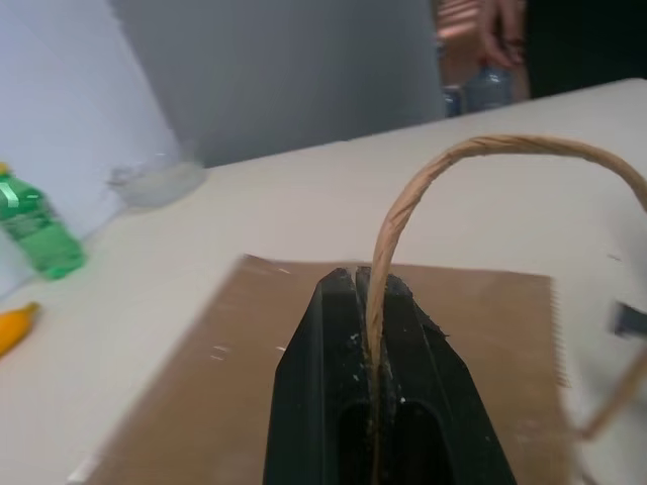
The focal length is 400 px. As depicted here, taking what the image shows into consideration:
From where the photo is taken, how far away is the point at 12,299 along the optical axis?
52.3 centimetres

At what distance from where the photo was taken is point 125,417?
263 mm

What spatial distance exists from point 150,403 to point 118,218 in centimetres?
51.0

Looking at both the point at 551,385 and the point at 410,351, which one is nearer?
the point at 410,351

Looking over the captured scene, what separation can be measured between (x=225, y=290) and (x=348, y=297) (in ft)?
1.001

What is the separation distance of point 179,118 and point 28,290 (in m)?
0.459

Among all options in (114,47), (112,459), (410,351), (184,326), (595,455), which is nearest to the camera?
(410,351)

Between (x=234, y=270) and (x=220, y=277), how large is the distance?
14mm

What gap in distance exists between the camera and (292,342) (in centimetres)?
6.9

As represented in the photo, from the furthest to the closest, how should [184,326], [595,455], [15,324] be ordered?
1. [15,324]
2. [184,326]
3. [595,455]

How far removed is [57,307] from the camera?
458mm

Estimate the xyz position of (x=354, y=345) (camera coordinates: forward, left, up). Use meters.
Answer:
(0.064, -0.005, -0.016)

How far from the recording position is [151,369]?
0.984 ft

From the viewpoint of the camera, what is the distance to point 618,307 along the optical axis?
0.211m

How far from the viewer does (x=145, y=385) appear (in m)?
0.286

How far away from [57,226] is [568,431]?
0.580m

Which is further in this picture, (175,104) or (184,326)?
(175,104)

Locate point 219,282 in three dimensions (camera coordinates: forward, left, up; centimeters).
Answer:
(38.0, 9.8, -3.6)

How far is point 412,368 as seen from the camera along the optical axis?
62 millimetres

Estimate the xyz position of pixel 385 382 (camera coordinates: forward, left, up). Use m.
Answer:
(0.060, -0.010, -0.021)

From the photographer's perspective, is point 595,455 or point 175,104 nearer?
point 595,455

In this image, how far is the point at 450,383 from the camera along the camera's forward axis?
0.061 m
